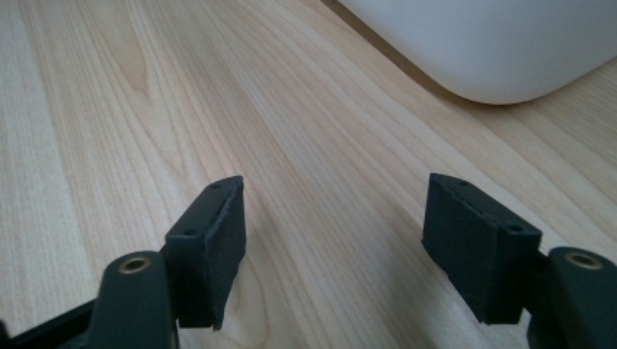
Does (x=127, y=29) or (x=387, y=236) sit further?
(x=127, y=29)

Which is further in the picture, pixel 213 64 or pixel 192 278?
pixel 213 64

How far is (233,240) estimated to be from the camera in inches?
3.09

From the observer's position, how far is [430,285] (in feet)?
0.324

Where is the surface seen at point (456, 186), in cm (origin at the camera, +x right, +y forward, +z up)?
(3.6, 7.7, -0.3)

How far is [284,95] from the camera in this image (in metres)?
0.141

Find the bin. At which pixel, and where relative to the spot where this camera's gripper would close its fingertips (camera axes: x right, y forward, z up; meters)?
(495, 50), offset (0.057, -0.001, 0.051)

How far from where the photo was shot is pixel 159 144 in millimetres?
127

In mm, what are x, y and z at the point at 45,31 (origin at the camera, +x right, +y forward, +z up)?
(-139, 166, 76)

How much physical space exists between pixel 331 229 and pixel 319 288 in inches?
0.79

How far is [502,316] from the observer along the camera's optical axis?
0.210 feet

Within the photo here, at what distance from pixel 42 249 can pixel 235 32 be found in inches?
4.95

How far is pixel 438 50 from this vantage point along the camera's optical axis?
122mm

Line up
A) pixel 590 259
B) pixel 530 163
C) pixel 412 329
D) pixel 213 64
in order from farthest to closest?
pixel 213 64 → pixel 530 163 → pixel 412 329 → pixel 590 259

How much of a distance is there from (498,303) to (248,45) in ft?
0.486

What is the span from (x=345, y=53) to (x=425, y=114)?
0.051 meters

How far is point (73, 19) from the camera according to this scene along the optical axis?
17.2 centimetres

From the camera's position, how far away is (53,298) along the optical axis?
0.319ft
